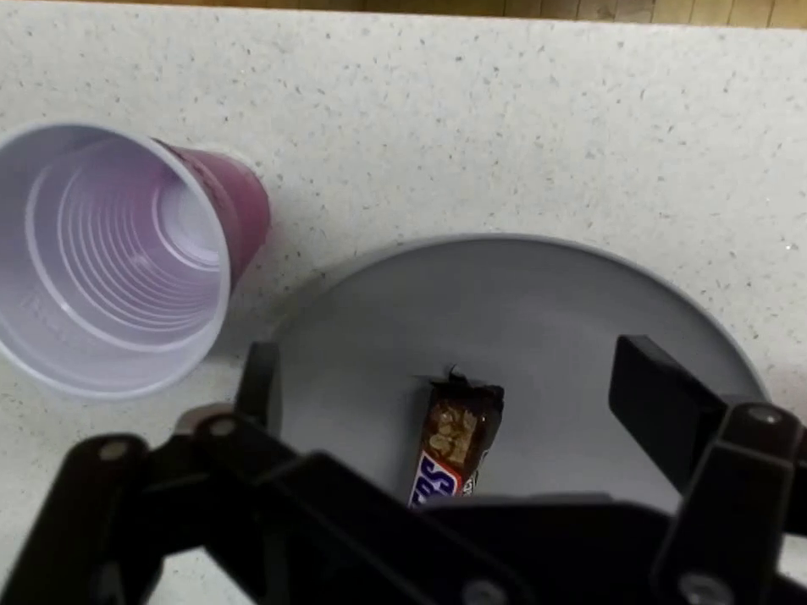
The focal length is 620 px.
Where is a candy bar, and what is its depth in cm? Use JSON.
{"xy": [455, 437], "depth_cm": 28.8}
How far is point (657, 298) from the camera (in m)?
0.275
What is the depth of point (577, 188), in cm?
27.6
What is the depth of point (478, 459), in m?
0.291
